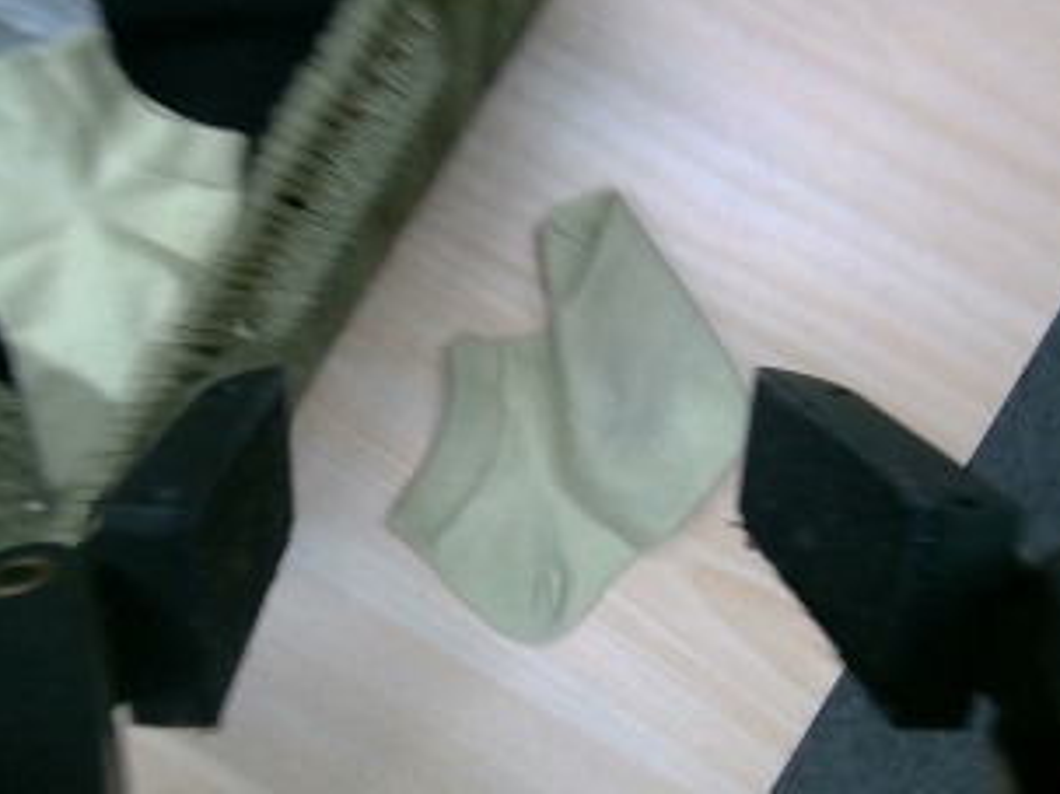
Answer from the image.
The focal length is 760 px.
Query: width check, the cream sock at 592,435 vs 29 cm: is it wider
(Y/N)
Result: N
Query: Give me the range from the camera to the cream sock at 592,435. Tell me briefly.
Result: Approximately 24 cm.
